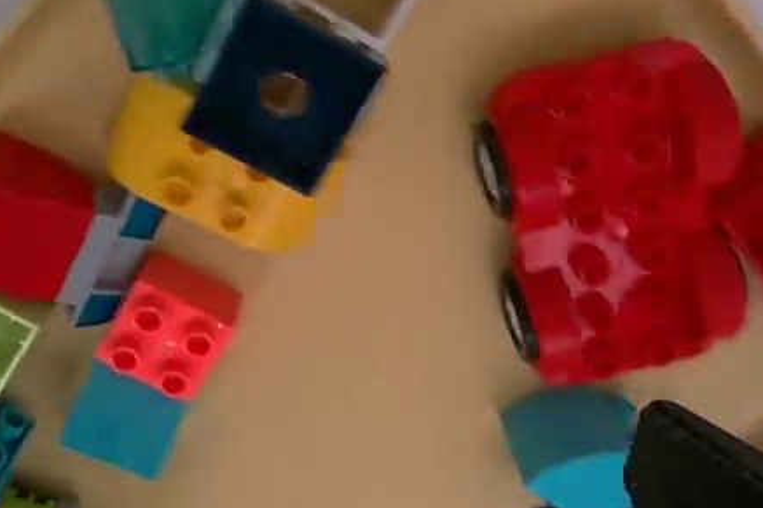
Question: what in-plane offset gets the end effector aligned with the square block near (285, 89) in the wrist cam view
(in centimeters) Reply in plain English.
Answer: Adjust 0.4 centimetres to the left and 2.8 centimetres up.

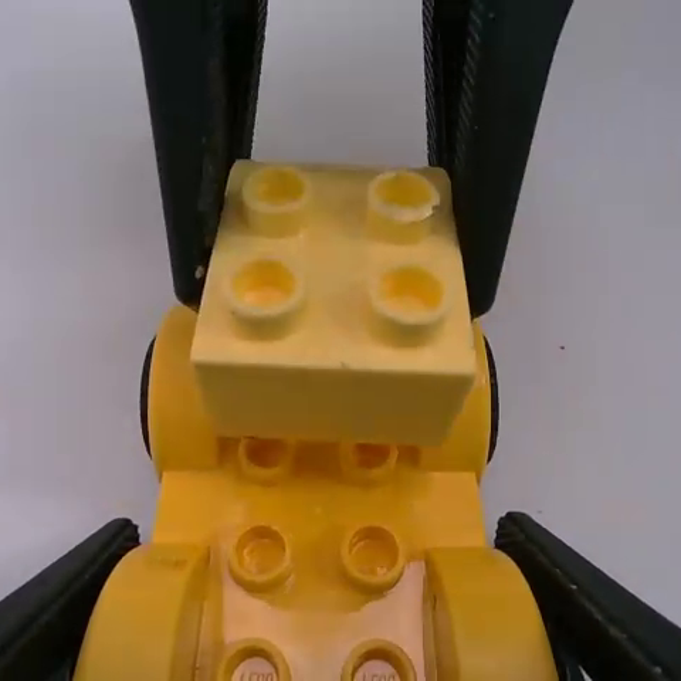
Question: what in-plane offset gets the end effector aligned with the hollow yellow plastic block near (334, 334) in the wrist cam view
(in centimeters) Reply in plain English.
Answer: Adjust 0.2 centimetres to the right and 4.4 centimetres up.

